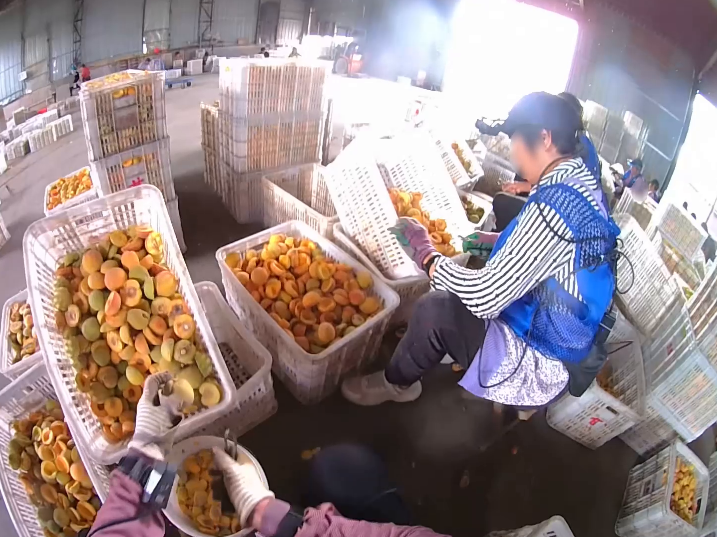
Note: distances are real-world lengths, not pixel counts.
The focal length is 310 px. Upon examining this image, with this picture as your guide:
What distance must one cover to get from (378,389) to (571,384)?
0.57 meters

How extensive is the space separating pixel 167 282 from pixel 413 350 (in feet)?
1.86

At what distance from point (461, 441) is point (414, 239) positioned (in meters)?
0.66

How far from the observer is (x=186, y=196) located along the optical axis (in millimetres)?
1996

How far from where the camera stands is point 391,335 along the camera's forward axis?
1.10 meters

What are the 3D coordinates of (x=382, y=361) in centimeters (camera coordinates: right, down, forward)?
(8.9, 33.5, 107.1)

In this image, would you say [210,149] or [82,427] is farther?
[210,149]

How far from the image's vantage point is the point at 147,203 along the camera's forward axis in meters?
0.59

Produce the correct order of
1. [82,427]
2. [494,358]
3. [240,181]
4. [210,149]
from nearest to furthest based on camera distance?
[82,427] → [494,358] → [240,181] → [210,149]

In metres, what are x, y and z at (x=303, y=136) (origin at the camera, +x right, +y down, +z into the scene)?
(-0.265, -0.664, 1.422)

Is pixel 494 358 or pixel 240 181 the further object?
pixel 240 181

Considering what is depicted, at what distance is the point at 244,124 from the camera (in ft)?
3.92

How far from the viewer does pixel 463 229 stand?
113.7cm

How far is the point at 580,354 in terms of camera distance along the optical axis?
0.59 metres

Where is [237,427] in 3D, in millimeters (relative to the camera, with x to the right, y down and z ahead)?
(-333, 446, 723)

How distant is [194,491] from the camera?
1.570ft

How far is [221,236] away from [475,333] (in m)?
1.26

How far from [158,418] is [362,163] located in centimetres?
88.7

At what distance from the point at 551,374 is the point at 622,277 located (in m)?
0.83

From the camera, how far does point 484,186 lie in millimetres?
2155

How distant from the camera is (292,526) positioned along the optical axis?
28.4 cm

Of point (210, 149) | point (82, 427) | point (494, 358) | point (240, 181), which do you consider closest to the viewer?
point (82, 427)

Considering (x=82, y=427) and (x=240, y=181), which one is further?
(x=240, y=181)
